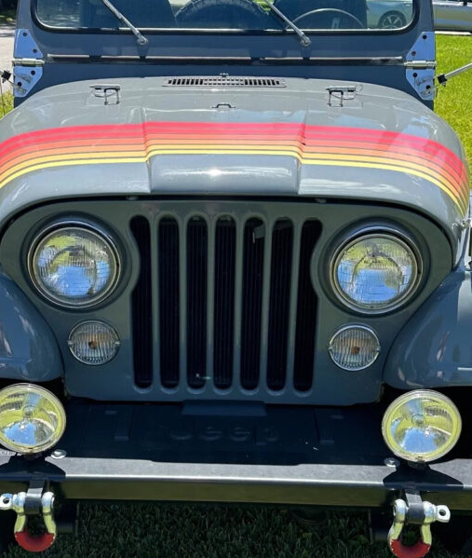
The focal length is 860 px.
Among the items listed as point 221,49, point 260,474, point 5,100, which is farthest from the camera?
point 5,100

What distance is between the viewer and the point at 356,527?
2.89m

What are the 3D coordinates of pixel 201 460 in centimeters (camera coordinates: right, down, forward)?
(-8, 44, 207)

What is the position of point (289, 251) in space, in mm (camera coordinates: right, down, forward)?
(138, -68, 2208)

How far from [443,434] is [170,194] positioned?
86cm

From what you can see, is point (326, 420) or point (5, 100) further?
point (5, 100)

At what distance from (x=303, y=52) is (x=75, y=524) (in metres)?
1.91

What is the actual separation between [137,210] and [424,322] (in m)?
0.77

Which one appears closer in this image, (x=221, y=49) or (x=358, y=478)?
(x=358, y=478)

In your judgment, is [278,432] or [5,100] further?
[5,100]

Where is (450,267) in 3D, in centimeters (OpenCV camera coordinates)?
(54, -3, 218)

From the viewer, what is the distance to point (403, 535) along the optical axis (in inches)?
83.7

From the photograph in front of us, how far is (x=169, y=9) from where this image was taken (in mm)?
3297

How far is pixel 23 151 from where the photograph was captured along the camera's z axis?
93.3 inches

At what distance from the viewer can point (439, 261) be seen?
216 centimetres

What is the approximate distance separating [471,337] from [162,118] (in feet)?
3.43

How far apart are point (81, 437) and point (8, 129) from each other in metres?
1.04

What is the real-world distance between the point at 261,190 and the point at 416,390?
60 cm

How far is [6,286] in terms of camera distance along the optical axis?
85.7 inches

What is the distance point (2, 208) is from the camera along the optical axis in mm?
2146

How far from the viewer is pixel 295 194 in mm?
2065

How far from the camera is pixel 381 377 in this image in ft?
7.42

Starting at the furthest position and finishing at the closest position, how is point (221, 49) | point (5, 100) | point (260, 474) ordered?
point (5, 100)
point (221, 49)
point (260, 474)
